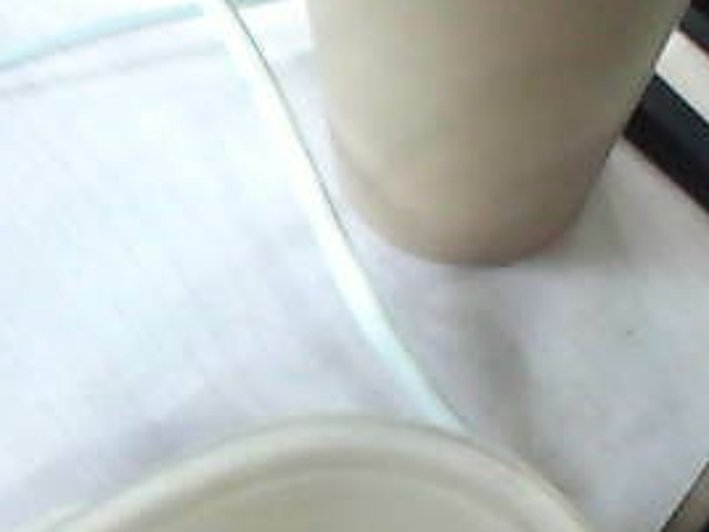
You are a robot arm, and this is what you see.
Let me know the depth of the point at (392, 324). 22.3 cm.
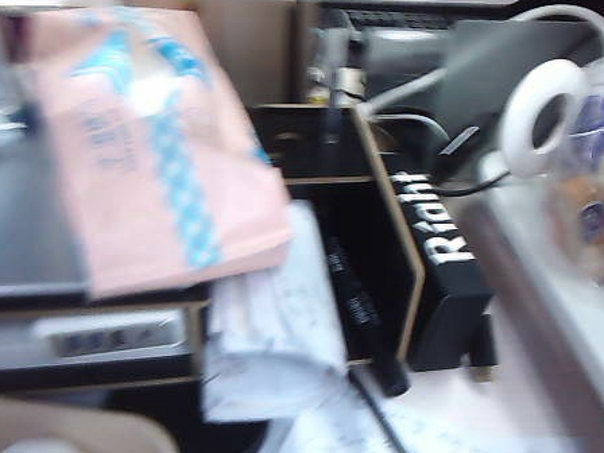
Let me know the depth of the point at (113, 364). 37.0 cm.
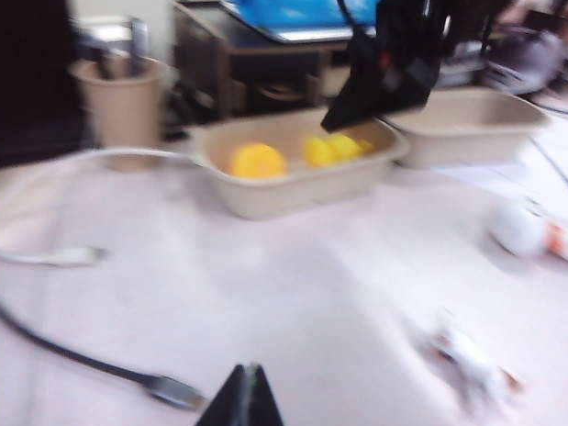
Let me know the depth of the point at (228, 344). 25.1 cm.
